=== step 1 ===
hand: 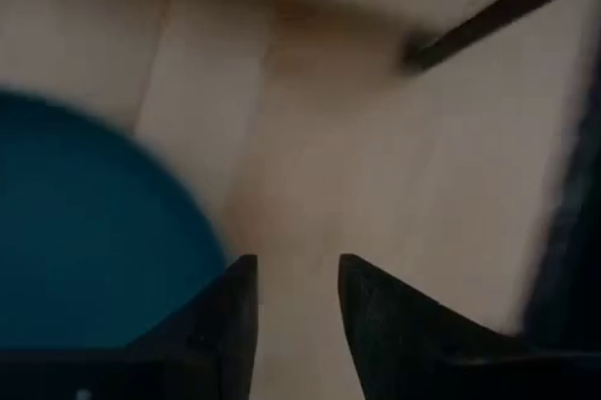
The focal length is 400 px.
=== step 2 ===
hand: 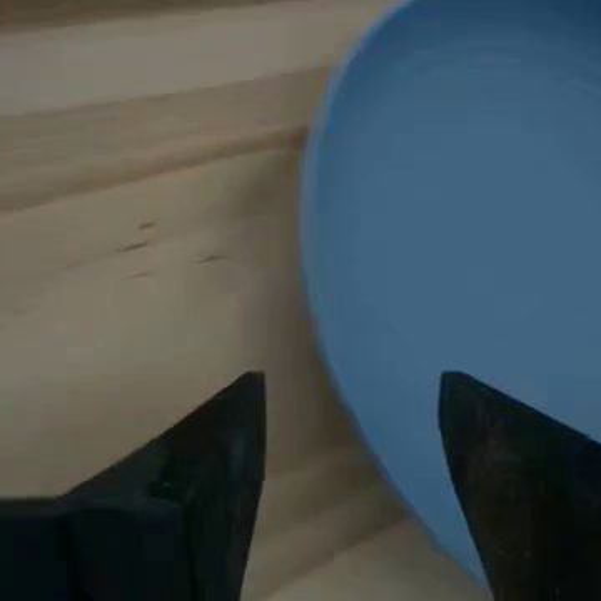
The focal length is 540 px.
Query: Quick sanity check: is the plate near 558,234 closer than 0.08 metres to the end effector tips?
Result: Nope
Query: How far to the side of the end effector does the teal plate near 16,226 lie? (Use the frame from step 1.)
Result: 0.115 metres to the left
